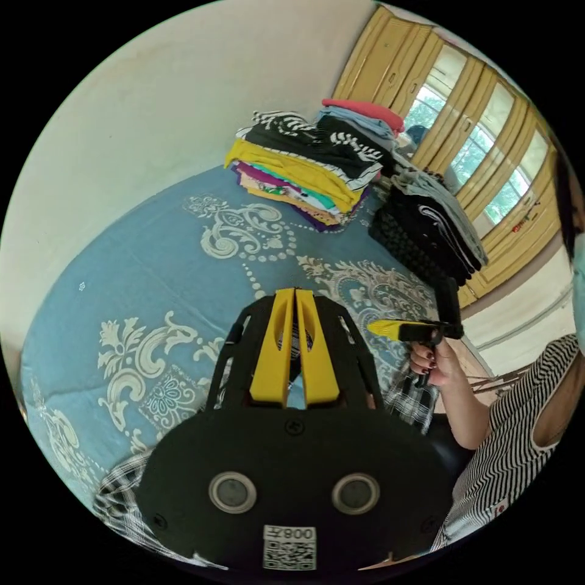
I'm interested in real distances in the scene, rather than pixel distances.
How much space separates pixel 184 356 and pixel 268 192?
1.856 feet

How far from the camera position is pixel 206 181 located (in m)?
0.560

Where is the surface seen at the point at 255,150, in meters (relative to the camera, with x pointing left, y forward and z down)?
(0.125, 0.407, -0.456)

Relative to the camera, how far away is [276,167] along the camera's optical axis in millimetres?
422

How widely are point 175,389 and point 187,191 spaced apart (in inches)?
26.20

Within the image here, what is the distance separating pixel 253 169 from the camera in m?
0.478

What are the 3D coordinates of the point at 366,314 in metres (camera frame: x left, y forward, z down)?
(-0.201, 0.458, 0.046)

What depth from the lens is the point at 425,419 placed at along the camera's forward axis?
0.331 m

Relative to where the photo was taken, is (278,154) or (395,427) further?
(278,154)

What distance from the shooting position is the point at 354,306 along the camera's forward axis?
0.459m

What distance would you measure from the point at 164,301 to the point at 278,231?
14.98 inches

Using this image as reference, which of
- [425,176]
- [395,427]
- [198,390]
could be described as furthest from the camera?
[425,176]

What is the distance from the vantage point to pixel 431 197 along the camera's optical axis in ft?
1.383

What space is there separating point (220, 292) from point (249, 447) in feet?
1.245

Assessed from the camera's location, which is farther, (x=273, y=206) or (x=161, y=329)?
(x=273, y=206)

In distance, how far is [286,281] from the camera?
1.440 ft

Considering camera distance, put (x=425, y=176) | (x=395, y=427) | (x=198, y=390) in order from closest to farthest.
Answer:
1. (x=395, y=427)
2. (x=198, y=390)
3. (x=425, y=176)

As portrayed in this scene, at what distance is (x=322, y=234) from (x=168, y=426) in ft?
2.225

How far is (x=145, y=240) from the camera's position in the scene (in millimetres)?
374

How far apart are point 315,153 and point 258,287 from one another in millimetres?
400

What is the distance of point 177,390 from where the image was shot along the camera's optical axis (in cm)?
26.1

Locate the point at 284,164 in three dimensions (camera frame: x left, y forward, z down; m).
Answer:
(0.030, 0.411, -0.390)

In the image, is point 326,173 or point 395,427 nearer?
point 395,427
